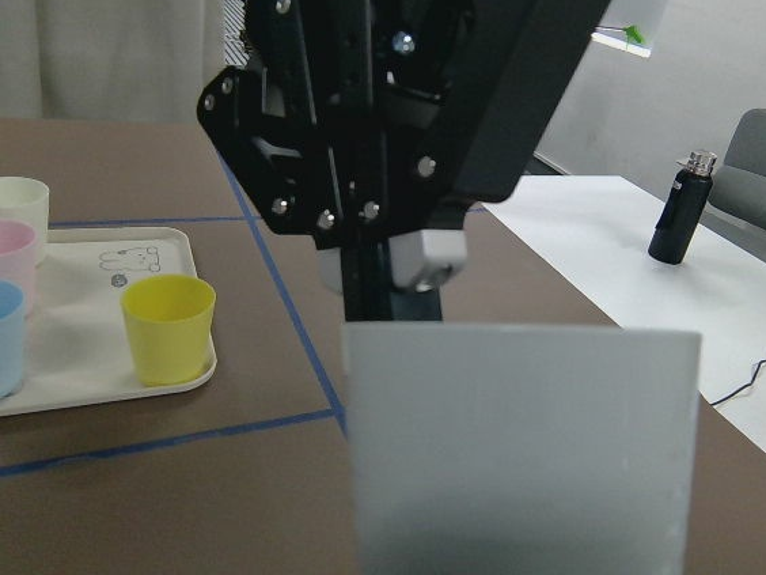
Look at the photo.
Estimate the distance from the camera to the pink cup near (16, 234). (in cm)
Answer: 61.3 centimetres
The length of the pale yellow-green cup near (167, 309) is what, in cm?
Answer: 9.8 centimetres
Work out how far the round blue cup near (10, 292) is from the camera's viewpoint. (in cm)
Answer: 52.6 centimetres
